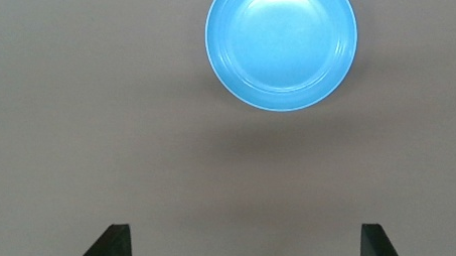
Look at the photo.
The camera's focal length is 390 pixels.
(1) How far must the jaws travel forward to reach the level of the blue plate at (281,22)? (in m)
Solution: around 0.368 metres
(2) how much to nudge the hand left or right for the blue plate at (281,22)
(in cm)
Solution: right by 2.2 centimetres
